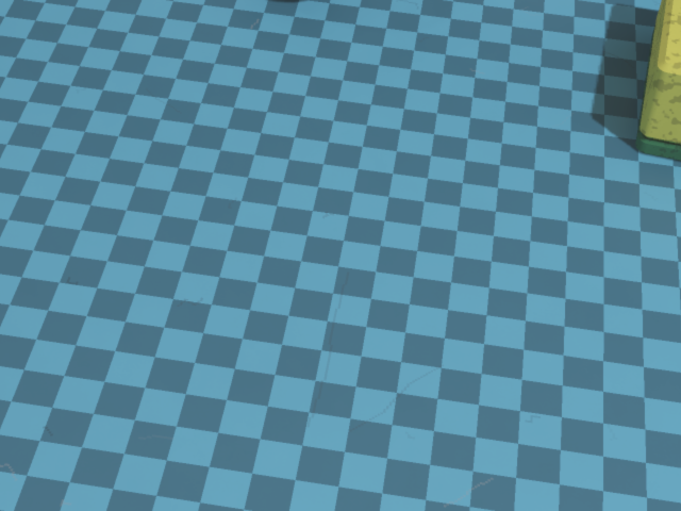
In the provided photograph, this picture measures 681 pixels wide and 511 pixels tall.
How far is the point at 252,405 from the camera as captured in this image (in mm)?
370

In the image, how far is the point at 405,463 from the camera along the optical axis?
359 millimetres

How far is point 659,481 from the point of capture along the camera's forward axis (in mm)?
359

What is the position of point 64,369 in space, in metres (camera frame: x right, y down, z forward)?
(-0.076, 0.032, 0.374)

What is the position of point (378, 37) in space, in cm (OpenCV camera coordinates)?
(1.4, -7.9, 49.3)

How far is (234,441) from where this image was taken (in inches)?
14.20

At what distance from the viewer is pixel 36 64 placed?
47.1 cm

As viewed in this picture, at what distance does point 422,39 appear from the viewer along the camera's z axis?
0.494m

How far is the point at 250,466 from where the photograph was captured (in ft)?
1.165

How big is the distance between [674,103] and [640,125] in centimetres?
2.1

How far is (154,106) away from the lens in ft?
1.503

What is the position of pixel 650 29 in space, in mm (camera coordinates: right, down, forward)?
(115, -84, 507)

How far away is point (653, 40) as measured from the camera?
0.482 meters
